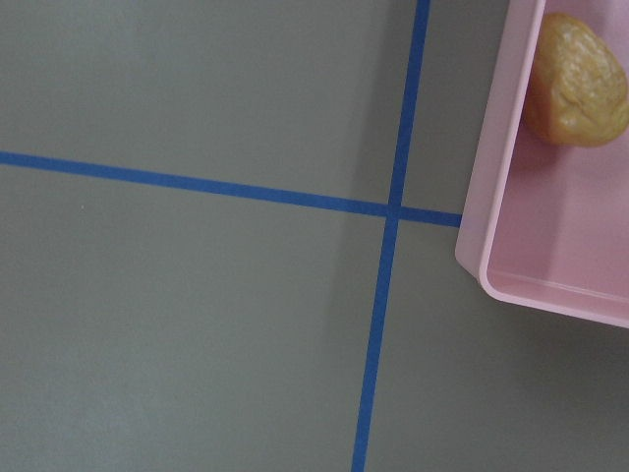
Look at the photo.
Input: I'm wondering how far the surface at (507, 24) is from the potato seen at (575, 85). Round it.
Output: 7 centimetres
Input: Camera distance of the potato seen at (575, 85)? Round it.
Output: 29 centimetres
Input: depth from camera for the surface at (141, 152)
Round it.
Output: 36 centimetres
